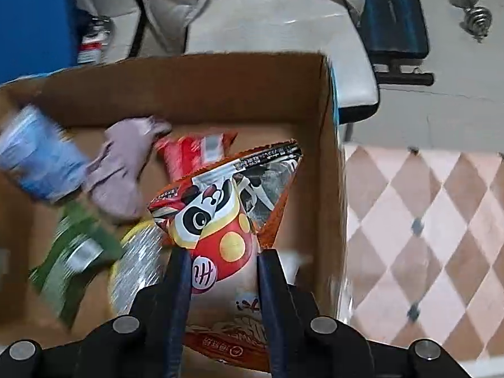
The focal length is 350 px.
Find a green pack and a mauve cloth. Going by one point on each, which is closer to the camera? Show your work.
Green pack: at (75, 255), depth ≈ 30.5 cm
Mauve cloth: at (122, 171), depth ≈ 34.0 cm
Compare the depths: 30.5 < 34.0
Closer to the camera: green pack
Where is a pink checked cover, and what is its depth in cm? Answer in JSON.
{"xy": [450, 227], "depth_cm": 30.0}
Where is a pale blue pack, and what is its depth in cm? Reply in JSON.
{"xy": [36, 154], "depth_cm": 33.7}
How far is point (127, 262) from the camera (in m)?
0.315
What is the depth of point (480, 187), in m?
0.304
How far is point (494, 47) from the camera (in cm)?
113.1
